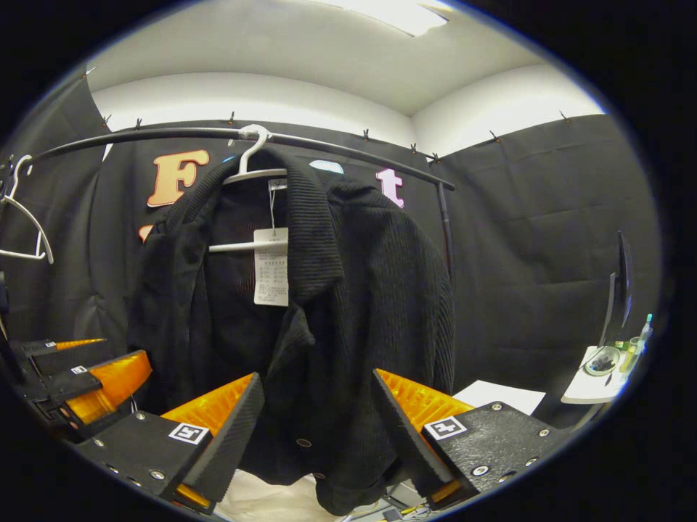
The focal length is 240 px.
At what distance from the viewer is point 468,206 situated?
50.37 inches

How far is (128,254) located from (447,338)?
117.3 cm

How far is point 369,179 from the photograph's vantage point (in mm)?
1247

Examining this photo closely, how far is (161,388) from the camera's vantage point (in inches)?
7.83

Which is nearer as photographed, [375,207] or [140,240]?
[375,207]

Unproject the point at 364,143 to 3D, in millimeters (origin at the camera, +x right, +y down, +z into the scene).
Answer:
(127, -850, 1313)

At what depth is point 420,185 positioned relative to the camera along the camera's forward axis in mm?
1417

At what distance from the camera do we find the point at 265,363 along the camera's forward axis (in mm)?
247

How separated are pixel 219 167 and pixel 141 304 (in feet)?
0.786

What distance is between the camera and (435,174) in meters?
1.516

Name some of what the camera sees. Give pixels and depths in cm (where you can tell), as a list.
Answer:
- black jacket [347, 318]: 20.8 cm
- rail [137, 135]

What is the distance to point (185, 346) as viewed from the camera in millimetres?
194

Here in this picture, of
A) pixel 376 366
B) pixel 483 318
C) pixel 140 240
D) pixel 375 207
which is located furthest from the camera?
pixel 483 318

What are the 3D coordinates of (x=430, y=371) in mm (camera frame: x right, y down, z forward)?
(73, 104, 168)

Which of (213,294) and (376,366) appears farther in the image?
(213,294)

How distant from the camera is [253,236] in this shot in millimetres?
255

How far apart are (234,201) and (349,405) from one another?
0.979ft

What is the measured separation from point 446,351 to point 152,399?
0.393 m
